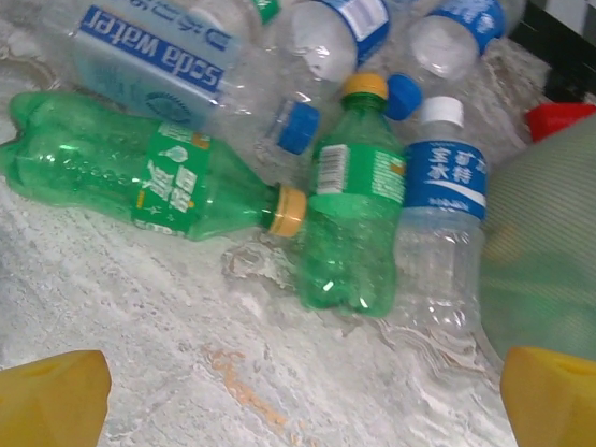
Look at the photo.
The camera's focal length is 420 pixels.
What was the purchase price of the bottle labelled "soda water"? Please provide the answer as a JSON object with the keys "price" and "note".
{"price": null, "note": "The purchase price cannot be determined from the photo."}
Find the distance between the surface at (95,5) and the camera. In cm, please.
21.7 cm from the camera.
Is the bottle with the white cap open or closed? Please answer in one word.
Closed
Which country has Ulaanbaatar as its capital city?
Ulaanbaatar is the capital city of Mongolia.
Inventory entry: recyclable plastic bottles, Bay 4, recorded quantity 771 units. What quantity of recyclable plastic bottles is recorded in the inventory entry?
771 units
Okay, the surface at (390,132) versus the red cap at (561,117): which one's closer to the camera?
The surface at (390,132), by the look of it.
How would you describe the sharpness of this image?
Slightly soft and grainy.
